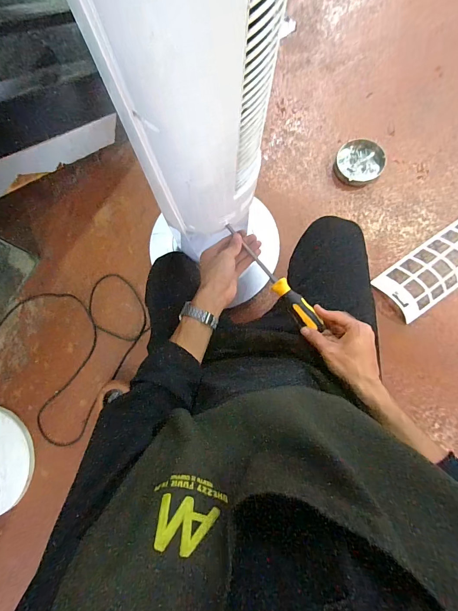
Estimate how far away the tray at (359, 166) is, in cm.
84.6
